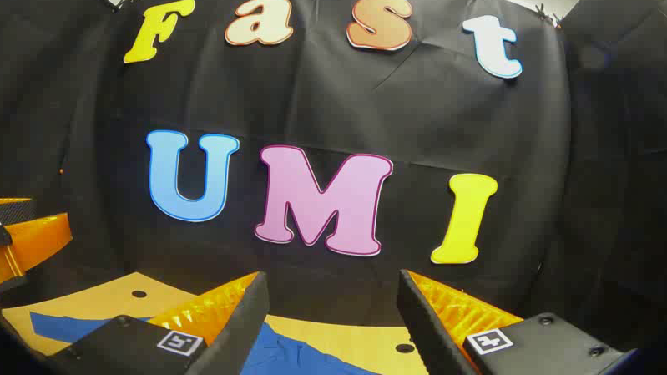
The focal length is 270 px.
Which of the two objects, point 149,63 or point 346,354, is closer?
point 346,354

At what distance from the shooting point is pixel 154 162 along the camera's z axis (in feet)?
2.49

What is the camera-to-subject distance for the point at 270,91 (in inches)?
29.01

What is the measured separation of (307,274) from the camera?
0.77 meters

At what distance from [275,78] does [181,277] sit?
842mm

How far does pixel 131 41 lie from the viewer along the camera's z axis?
715mm

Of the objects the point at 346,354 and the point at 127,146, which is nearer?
the point at 346,354

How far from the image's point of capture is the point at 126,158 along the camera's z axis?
0.76m

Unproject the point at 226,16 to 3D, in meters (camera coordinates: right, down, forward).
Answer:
(-0.393, -0.700, 0.733)

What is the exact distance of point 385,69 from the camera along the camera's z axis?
71.3cm

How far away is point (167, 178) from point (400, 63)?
85.2 cm

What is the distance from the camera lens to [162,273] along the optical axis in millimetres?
809

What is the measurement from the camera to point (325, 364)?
555mm

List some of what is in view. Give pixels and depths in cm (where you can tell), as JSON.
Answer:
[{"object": "shirt", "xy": [61, 328]}, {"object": "table", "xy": [366, 338], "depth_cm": 71.0}]

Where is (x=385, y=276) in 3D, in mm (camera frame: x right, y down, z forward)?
(155, 307, 757)

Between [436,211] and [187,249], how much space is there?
80.1 centimetres

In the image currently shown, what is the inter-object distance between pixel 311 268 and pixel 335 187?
28.5 cm
